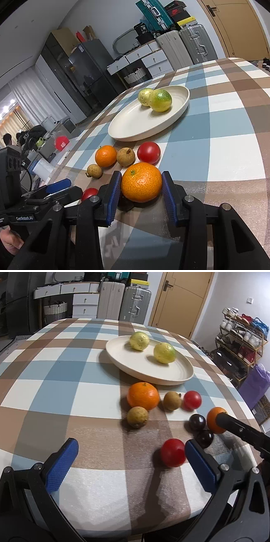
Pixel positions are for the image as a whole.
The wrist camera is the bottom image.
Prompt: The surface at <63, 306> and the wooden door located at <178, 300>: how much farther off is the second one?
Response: 51.5 cm

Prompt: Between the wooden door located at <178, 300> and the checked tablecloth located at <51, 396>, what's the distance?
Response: 256.2 cm

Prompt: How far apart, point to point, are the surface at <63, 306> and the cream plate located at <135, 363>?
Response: 179.3 cm

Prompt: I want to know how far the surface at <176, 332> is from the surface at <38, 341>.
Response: 255.5 cm

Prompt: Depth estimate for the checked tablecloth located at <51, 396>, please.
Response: 15.6 cm

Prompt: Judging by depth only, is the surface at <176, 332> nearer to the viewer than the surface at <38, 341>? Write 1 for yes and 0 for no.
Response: 0

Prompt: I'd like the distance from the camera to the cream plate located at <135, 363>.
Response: 25.4 cm

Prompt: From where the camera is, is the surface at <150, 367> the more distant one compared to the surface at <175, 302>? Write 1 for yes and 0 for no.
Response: 0

